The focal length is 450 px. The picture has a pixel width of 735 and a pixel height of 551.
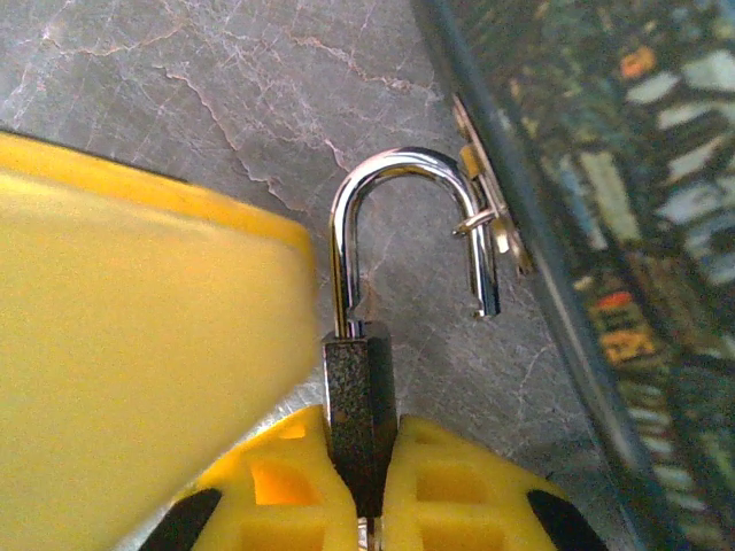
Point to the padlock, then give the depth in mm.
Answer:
(358, 402), 78 mm

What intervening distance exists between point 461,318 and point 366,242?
0.106 feet

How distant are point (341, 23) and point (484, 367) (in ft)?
0.34

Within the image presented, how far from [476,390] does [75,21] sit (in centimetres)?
18.7

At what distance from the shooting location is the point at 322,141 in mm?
129

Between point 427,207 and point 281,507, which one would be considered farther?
point 427,207

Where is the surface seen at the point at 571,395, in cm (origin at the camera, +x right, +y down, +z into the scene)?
(4.7, 2.9, 10.5)

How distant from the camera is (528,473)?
69 mm

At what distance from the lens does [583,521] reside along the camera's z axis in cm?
5.7

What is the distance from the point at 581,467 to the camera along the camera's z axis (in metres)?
0.10

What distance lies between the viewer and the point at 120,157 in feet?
0.49

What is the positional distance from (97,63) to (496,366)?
0.17 m

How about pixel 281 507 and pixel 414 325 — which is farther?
pixel 414 325

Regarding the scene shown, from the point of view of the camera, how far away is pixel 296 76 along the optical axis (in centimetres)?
13.3

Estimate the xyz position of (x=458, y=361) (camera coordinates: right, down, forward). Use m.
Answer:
(0.022, 0.023, 0.113)

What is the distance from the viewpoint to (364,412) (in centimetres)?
7.8

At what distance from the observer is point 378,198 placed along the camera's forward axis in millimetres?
123

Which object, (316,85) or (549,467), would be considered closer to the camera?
(549,467)

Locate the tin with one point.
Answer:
(643, 172)
